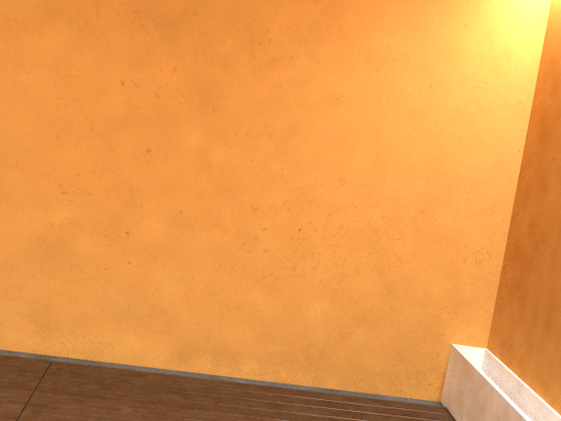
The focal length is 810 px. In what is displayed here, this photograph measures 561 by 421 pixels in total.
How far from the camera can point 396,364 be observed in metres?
5.41

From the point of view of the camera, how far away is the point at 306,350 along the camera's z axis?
5.34m

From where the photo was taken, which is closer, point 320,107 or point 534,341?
point 534,341

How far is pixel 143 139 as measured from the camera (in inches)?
199

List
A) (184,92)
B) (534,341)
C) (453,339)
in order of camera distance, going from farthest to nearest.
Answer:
1. (453,339)
2. (184,92)
3. (534,341)

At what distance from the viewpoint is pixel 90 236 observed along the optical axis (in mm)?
5120

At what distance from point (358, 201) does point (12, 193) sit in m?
2.13

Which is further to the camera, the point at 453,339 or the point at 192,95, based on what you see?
the point at 453,339

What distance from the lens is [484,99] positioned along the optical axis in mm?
5212

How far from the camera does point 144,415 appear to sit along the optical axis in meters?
4.47

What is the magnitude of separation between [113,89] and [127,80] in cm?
10

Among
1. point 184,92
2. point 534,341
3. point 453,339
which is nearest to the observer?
point 534,341

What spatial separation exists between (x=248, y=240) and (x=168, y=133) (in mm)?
838

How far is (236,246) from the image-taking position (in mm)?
5207

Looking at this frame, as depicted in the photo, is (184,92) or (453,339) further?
(453,339)

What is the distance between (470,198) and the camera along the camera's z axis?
530 centimetres

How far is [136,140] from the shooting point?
5061 millimetres

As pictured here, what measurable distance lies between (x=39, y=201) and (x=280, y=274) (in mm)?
1545

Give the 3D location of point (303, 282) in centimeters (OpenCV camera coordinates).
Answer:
(15, 46, 527)

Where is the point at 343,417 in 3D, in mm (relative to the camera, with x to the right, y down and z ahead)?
(377, 1222, 4878)

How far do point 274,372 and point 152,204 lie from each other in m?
1.33

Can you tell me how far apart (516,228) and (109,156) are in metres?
2.63

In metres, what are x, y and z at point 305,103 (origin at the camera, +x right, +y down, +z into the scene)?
(0.16, -0.68, 5.12)
